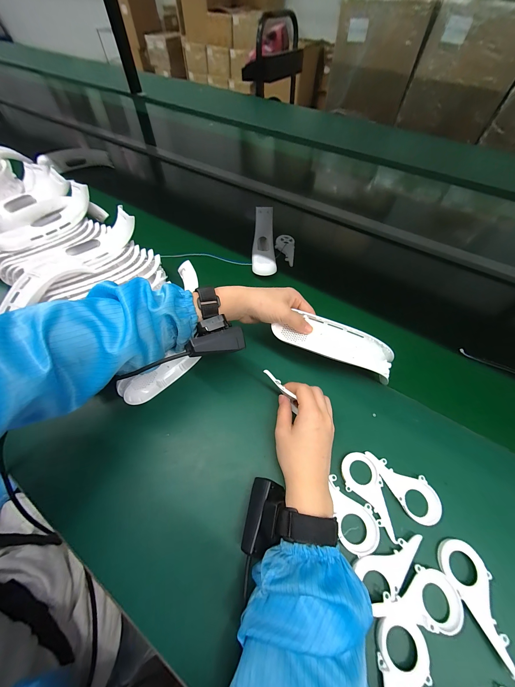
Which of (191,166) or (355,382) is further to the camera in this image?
(191,166)

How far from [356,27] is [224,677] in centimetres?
191.0

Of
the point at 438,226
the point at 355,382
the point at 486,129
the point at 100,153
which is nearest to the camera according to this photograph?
the point at 355,382

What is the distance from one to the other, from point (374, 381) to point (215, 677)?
1.188 ft

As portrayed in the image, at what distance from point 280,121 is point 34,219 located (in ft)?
4.181

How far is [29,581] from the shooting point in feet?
0.957

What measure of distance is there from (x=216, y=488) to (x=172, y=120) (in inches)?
60.95

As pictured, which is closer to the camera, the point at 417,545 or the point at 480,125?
the point at 417,545

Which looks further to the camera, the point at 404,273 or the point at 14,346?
the point at 404,273

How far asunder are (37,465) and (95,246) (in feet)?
1.215

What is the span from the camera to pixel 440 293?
1099 millimetres

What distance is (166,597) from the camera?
0.247m

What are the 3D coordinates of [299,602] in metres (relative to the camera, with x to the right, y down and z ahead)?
(0.035, 0.217, 0.201)

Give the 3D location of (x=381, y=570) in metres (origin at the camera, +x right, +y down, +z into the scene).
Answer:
(0.131, 0.240, 0.254)

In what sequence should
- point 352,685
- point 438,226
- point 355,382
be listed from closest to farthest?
point 352,685 < point 355,382 < point 438,226

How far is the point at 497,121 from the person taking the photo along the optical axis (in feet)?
3.384

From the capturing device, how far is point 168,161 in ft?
2.779

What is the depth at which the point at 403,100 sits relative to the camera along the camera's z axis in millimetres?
1182

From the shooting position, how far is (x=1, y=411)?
0.192 meters

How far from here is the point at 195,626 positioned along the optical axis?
23.4cm

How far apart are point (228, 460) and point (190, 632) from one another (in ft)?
0.504

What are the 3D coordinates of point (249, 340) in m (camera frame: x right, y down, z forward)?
(-0.014, -0.005, 0.410)

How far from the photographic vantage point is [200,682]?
21.5cm
